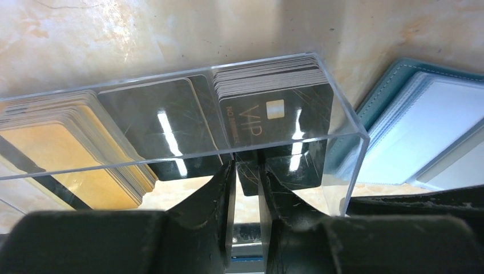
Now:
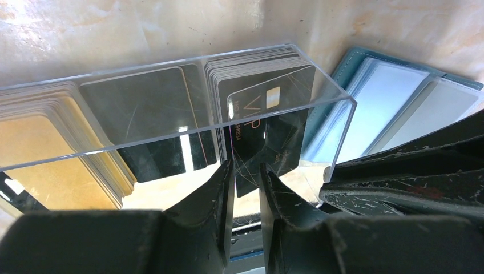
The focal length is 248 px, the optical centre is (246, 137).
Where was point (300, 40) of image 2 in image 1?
[331, 51]
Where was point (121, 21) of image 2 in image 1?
[136, 35]
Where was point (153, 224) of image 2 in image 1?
on the gripper
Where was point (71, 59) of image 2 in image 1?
[95, 70]
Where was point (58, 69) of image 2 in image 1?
[86, 79]
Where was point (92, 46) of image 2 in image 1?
[112, 59]
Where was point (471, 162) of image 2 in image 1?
out of view
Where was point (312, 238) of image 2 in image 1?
on the gripper
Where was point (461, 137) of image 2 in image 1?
out of view
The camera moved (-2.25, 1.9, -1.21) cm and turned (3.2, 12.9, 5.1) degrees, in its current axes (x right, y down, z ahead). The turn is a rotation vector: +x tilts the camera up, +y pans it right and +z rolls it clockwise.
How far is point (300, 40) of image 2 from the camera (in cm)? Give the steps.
Same point in image 1: (331, 51)
Lens distortion: small
Without the rotation = (331, 51) rotated by (-3.2, -12.9, -5.1) degrees = (265, 65)
Parallax in x = 265 − 300 = -35 px
Pixels from centre = 265 − 246 = 19 px
Depth = (focal length × move right − pixels from centre × move ahead) ÷ parallax = (248 × (-2.25) − 19 × (-1.21)) ÷ (-35) = (-558 − (-22.99)) ÷ (-35) = -535.01 ÷ (-35) = 15.3 cm
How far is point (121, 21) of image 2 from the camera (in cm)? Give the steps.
Same point in image 1: (136, 35)
Lens distortion: small
Without the rotation = (136, 35) rotated by (-3.2, -12.9, -5.1) degrees = (54, 52)
Parallax in x = 54 − 121 = -67 px
Pixels from centre = 54 − 246 = -192 px
Depth = (focal length × move right − pixels from centre × move ahead) ÷ parallax = (248 × (-2.25) − (-192) × (-1.21)) ÷ (-67) = (-558 − 232.32) ÷ (-67) = -790.32 ÷ (-67) = 11.8 cm
